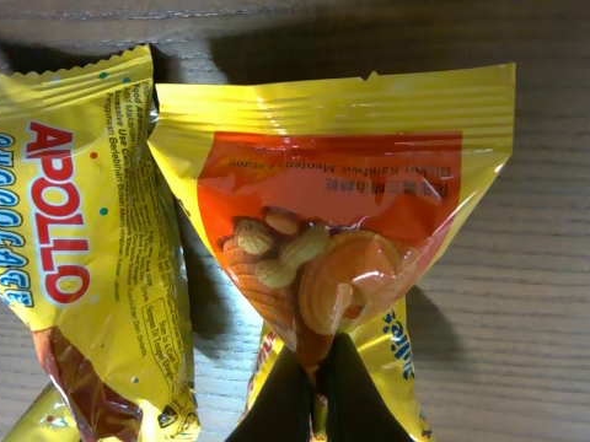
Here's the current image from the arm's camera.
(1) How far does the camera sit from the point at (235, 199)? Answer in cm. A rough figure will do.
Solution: 8 centimeters
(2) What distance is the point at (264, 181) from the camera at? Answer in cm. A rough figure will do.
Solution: 8 centimeters
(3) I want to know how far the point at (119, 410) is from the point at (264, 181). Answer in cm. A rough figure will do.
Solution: 7 centimeters
